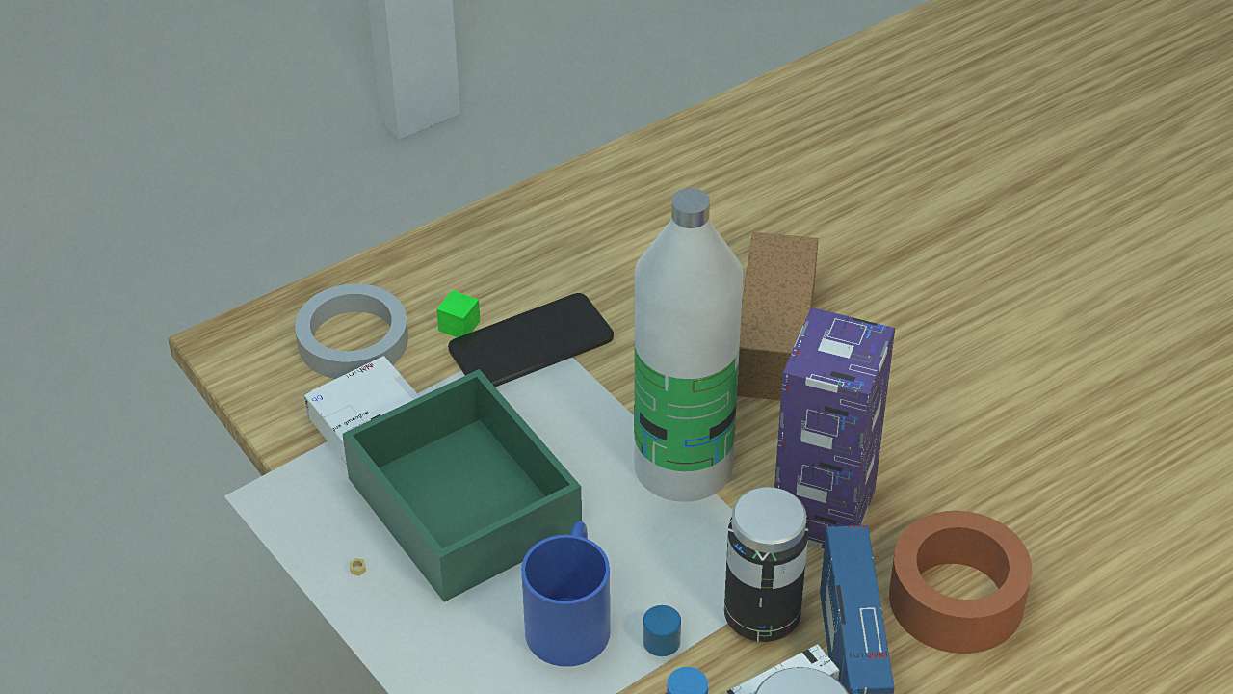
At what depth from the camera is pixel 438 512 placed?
1860 millimetres

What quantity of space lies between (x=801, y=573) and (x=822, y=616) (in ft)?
0.266

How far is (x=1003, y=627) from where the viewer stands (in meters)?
1.746

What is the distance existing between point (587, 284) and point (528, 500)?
0.281 meters

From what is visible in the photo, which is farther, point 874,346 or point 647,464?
point 647,464

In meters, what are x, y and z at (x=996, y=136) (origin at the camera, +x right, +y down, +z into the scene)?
(0.393, -0.218, 2.220)

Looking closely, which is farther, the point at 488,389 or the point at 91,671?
the point at 91,671

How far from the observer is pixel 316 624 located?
8.509ft

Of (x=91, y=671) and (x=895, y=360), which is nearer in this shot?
(x=895, y=360)

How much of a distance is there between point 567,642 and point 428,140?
5.323 ft

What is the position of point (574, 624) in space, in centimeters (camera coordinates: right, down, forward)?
(-3.3, 22.1, 170.9)

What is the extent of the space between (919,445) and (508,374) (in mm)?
379

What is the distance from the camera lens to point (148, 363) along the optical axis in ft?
9.526

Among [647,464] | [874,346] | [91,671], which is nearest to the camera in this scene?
[874,346]

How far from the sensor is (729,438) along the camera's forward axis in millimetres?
1845

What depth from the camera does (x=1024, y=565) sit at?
1761 mm

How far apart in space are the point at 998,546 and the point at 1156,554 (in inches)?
6.02

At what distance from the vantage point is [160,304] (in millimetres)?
2985

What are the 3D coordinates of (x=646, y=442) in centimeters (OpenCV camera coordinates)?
(2.6, 8.2, 183.9)

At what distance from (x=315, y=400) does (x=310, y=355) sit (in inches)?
2.74

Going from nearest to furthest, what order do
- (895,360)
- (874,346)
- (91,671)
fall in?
(874,346) → (895,360) → (91,671)

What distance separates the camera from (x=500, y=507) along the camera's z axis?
1.864 m

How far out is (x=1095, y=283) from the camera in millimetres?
2065
